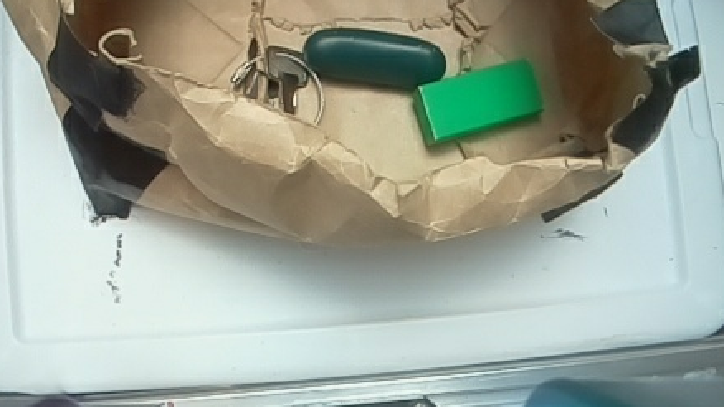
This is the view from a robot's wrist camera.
How long do you think the green block seen at (476, 101) is?
0.064 meters.
what depth is the green block seen at (476, 101) at
0.276 meters.
Measured side to side, is the green block seen at (476, 101) larger than 0.02 meters?
Yes.
From the camera, how far is the capsule seen at (374, 57)?
0.279 meters.
